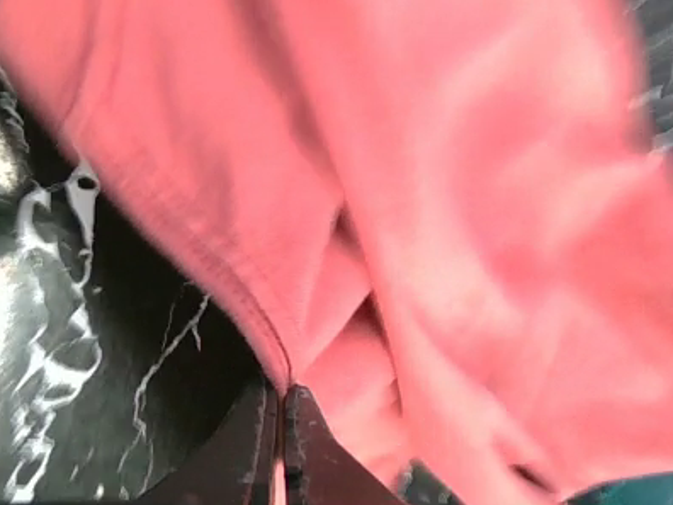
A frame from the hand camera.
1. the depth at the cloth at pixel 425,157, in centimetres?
About 25.9 centimetres from the camera.
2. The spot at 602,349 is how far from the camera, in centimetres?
About 35.3 centimetres from the camera.
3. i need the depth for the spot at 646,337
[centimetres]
36.4 centimetres, roughly.
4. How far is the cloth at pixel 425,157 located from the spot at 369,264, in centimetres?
About 4.9 centimetres apart.
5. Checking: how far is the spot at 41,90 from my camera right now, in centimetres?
The depth is 20.3 centimetres.
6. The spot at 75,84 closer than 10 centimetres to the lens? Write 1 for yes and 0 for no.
0
